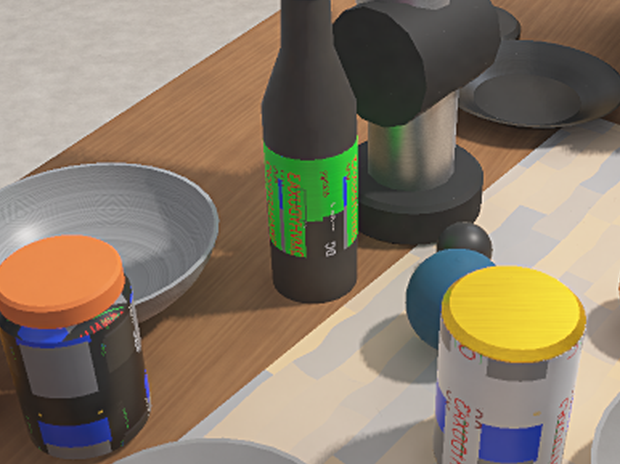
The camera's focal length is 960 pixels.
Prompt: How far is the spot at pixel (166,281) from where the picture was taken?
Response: 0.678 m.

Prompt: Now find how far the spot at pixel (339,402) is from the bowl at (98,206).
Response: 0.254 m.

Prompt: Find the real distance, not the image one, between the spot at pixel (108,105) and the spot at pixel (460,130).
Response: 2.053 m.

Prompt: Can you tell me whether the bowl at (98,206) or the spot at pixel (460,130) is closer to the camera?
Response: The bowl at (98,206).

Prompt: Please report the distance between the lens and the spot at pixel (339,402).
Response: 0.585 m.

